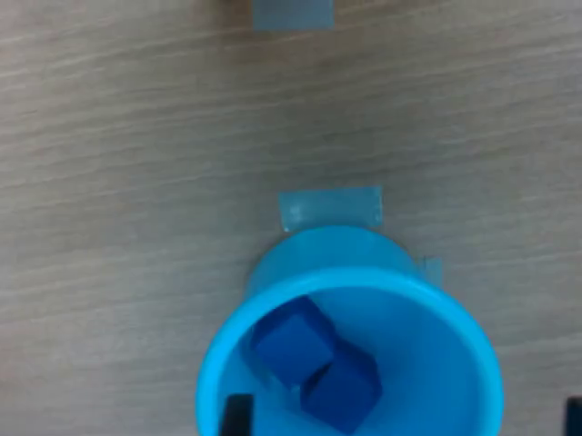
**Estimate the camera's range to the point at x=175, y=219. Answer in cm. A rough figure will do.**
roughly 24cm

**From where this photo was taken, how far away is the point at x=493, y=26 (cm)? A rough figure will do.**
roughly 22cm

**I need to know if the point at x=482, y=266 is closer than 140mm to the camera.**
no

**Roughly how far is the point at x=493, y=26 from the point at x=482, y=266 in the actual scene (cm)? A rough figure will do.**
roughly 10cm

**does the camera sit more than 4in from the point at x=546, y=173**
yes

